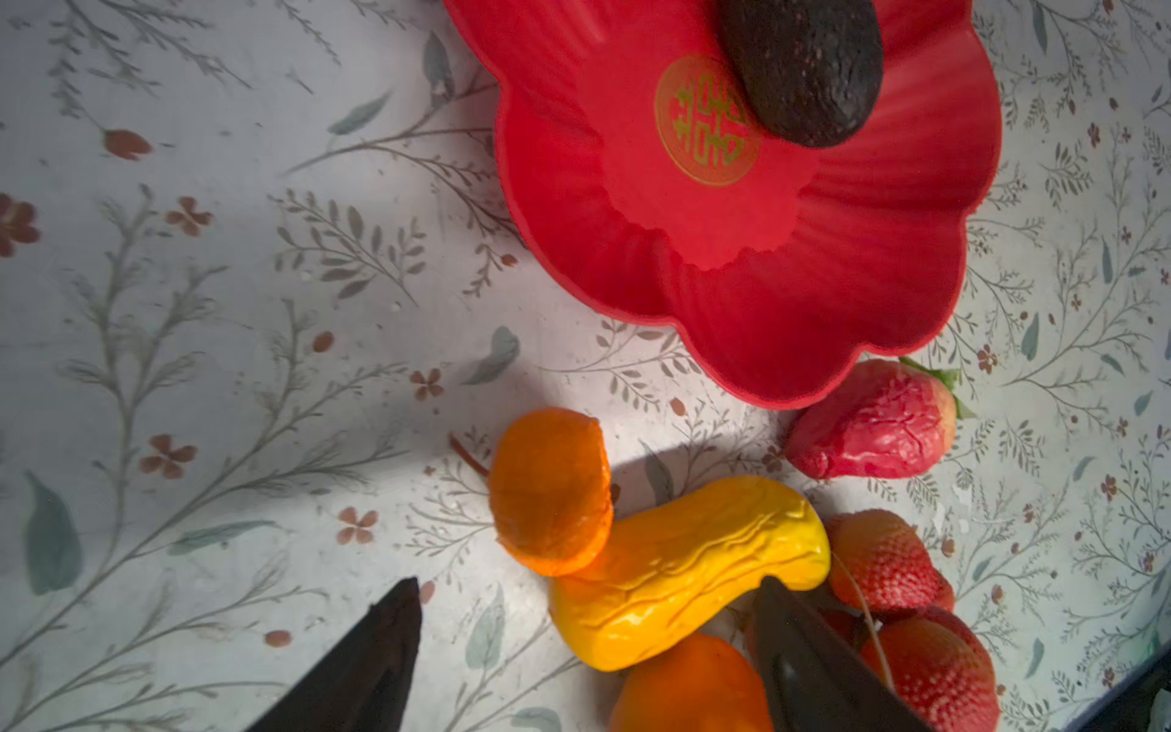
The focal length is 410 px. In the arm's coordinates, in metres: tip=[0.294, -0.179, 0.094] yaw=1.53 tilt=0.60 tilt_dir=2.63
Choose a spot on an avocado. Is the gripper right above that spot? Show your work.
Avocado: pixel (802, 49)
Spot straight below the gripper: (548, 550)
Offset right in the picture: about 0.109 m
Offset up in the picture: about 0.181 m
Picture right, in the arm's axes = (cos(yaw), sin(yaw)) = (cos(1.53), sin(1.53)) = (0.041, 0.999)
Picture up, in the arm's axes = (-sin(yaw), cos(yaw)) = (-0.999, 0.041)
Move = offset right * picture right + offset up * picture up = 0.109 * (0.041, 0.999) + 0.181 * (-0.999, 0.041) = (-0.176, 0.116) m
Target = tip + move = (0.294, -0.179) + (-0.176, 0.116) = (0.118, -0.063) m
Length of the move = sqrt((-0.176)^2 + 0.116^2) = 0.211 m
Lined up (within 0.02 m)? 0.211 >= 0.02, so no
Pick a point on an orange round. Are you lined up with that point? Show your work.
Orange round: pixel (551, 504)
Spot straight below the gripper: (548, 550)
Offset right in the picture: about 0.001 m
Offset up in the picture: about 0.012 m
Picture right, in the arm's axes = (cos(yaw), sin(yaw)) = (cos(1.53), sin(1.53)) = (0.041, 0.999)
Picture up, in the arm's axes = (-sin(yaw), cos(yaw)) = (-0.999, 0.041)
Move = offset right * picture right + offset up * picture up = 0.001 * (0.041, 0.999) + 0.012 * (-0.999, 0.041) = (-0.012, 0.001) m
Target = tip + move = (0.294, -0.179) + (-0.012, 0.001) = (0.282, -0.178) m
Length of the move = sqrt((-0.012)^2 + 0.001^2) = 0.012 m
Lined up (within 0.02 m)? 0.012 < 0.02, so yes
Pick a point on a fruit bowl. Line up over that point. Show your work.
Fruit bowl: pixel (794, 252)
Spot straight below the gripper: (548, 550)
Offset right in the picture: about 0.139 m
Offset up in the picture: about 0.113 m
Picture right, in the arm's axes = (cos(yaw), sin(yaw)) = (cos(1.53), sin(1.53)) = (0.041, 0.999)
Picture up, in the arm's axes = (-sin(yaw), cos(yaw)) = (-0.999, 0.041)
Move = offset right * picture right + offset up * picture up = 0.139 * (0.041, 0.999) + 0.113 * (-0.999, 0.041) = (-0.107, 0.143) m
Target = tip + move = (0.294, -0.179) + (-0.107, 0.143) = (0.187, -0.036) m
Length of the move = sqrt((-0.107)^2 + 0.143^2) = 0.179 m
Lined up before the move (within 0.02 m)? 0.179 >= 0.02, so no
